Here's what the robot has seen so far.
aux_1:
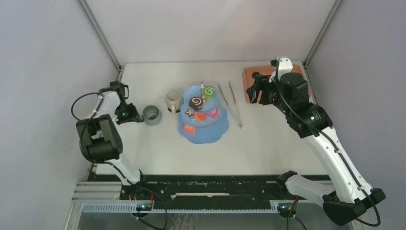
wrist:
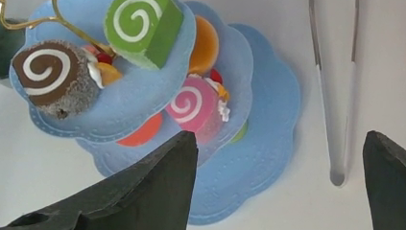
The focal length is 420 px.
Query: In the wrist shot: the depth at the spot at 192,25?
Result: 34.0 centimeters
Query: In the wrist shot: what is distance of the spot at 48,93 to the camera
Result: 32.6 centimeters
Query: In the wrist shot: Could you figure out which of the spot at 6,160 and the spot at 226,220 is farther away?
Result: the spot at 6,160
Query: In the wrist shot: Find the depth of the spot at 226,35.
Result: 42.5 centimeters
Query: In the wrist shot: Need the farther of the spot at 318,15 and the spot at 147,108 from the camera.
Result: the spot at 318,15
